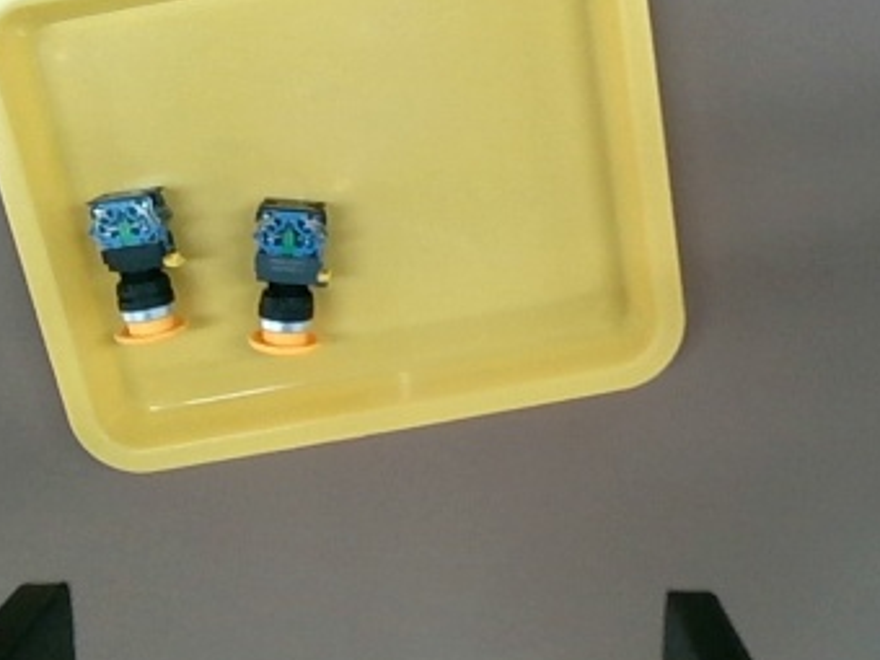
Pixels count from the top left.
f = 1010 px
Teleop check — nudging the hand 50cm forward, would it still be short of the yellow tray near (430, 68)?
No.
Lateral offset, tool tip to the yellow tray near (430, 68)?
0.6cm right.
